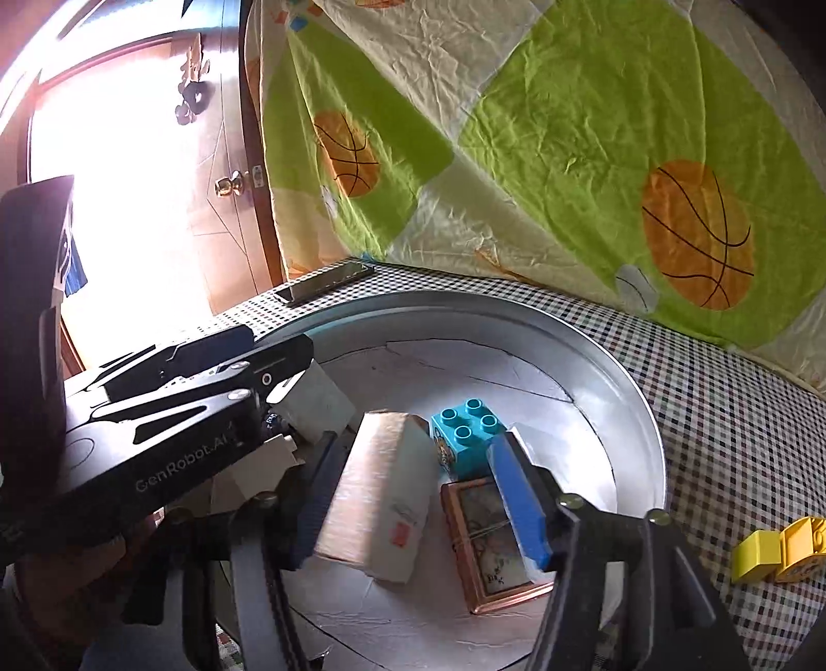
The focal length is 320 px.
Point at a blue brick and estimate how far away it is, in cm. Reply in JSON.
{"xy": [463, 429], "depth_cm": 16.0}
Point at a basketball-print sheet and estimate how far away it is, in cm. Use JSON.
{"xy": [632, 155], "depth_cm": 22.0}
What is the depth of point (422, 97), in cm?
32.2
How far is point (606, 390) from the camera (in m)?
0.174
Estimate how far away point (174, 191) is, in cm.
88.2
